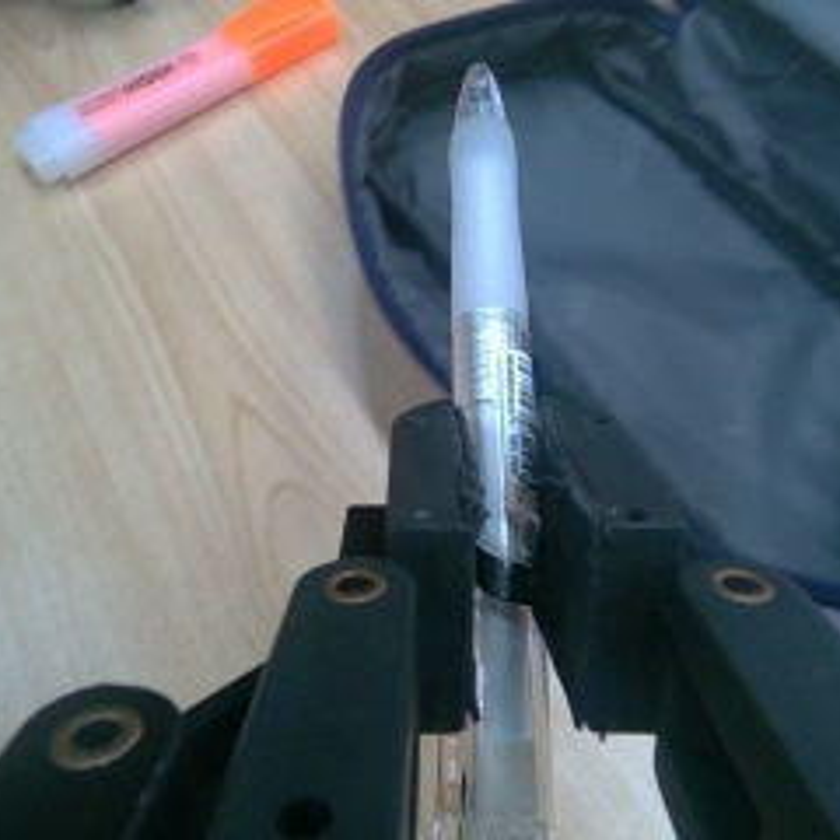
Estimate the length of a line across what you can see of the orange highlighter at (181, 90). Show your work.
Physical span: about 2.1 cm
Endpoints: (164, 56), (193, 112)
Span in the image = sqrt((193 - 164)^2 + (112 - 56)^2) = 63 px
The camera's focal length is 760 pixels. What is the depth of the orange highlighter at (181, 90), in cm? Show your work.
Depth = focal length * physical span / span in the image = 760 * 2.1 / 63 = 25.3 cm
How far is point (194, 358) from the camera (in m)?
0.223
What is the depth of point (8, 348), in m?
0.226
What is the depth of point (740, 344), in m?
0.210
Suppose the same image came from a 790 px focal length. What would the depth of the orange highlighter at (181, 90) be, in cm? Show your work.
Depth = focal length * physical span / span in the image = 790 * 2.1 / 63 = 26.3 cm
